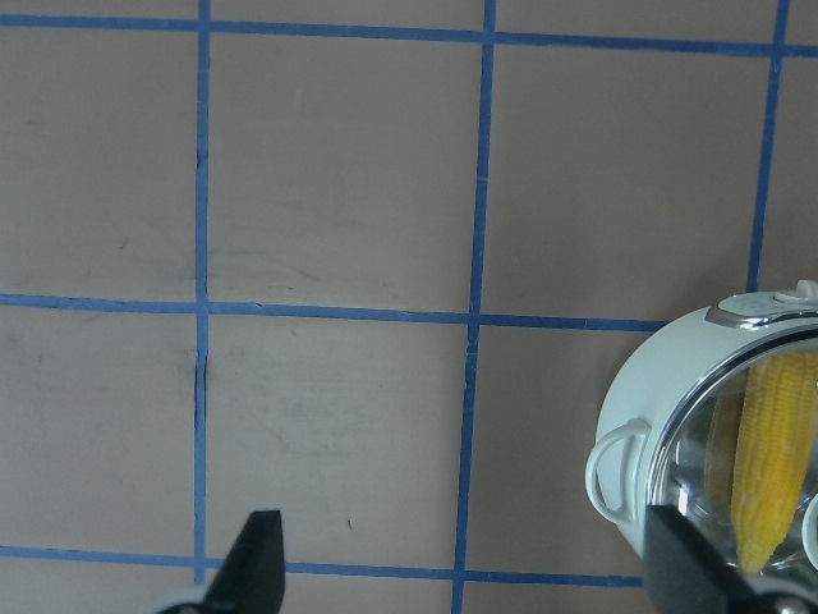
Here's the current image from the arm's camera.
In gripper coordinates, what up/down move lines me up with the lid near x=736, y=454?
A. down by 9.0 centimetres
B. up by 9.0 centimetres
A

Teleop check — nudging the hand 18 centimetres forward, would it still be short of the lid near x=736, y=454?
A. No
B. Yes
B

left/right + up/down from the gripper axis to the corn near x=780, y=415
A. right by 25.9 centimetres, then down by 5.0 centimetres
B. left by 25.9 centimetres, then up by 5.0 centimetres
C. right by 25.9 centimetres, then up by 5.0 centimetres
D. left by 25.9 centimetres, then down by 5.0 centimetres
A

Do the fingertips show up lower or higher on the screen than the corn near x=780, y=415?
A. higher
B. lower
B

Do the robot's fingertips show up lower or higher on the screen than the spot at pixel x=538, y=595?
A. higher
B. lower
A

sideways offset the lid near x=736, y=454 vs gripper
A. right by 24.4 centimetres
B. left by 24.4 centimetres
A

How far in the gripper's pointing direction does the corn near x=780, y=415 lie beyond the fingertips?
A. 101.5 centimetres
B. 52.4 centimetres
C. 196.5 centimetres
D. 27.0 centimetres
D

